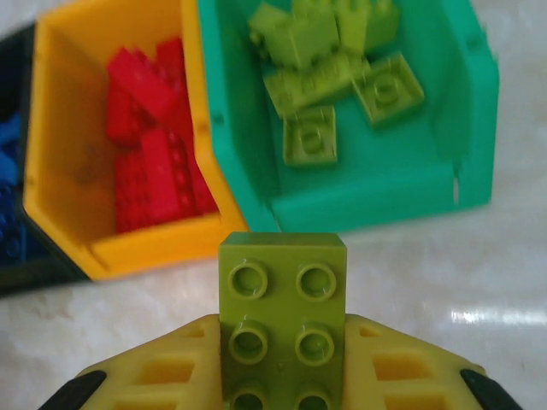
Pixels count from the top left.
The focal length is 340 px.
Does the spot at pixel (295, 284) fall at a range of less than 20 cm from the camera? yes
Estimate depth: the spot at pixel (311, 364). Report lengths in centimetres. ~8.1 cm
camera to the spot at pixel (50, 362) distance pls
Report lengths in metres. ~0.263 m
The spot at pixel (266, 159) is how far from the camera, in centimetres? ~20.3 cm
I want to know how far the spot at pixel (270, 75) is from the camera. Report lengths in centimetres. ~22.5 cm
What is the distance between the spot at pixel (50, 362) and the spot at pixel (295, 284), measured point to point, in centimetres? ~27.6 cm
